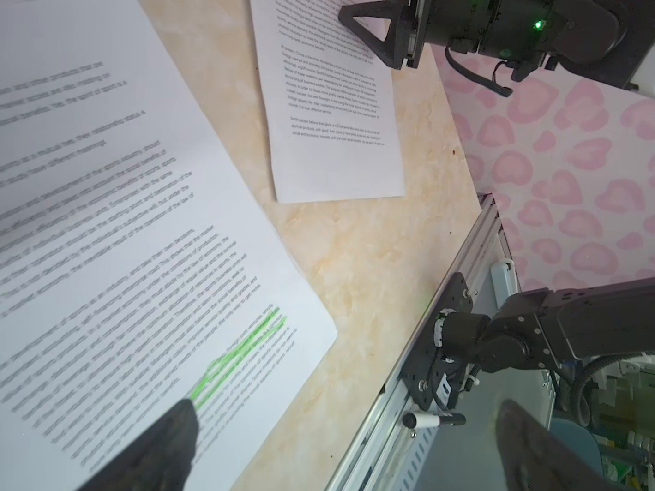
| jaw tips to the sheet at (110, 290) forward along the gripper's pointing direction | 9.8 centimetres |
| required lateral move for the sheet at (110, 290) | left |
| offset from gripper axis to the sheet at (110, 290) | 14.1 centimetres left, 2.3 centimetres down |
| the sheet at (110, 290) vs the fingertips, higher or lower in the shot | higher |
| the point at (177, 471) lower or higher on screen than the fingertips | lower |
